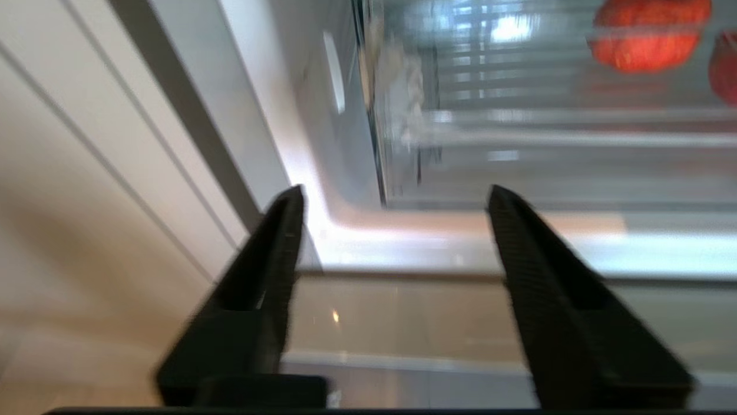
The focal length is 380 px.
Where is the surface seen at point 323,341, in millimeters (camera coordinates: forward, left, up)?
(255, 31, -90)

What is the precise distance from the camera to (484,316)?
0.258 m

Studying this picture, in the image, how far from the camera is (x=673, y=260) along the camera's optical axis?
0.237m

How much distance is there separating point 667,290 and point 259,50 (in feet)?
0.955

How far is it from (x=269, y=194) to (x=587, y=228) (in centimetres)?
19.4

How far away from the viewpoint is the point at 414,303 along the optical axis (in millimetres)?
267

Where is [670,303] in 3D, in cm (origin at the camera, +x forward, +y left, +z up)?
(25.1, -19.9, -6.3)

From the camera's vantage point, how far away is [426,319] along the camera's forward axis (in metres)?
0.259

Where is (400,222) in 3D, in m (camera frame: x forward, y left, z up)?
(0.246, -0.020, -0.010)

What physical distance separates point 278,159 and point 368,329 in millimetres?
132

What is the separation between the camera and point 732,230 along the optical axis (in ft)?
0.740

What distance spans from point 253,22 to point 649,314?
287 mm

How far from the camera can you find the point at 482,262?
256 mm

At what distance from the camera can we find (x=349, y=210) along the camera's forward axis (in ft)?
0.796

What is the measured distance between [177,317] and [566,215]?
404mm

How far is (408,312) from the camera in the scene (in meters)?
0.263

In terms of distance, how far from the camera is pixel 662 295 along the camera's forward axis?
25.5 cm
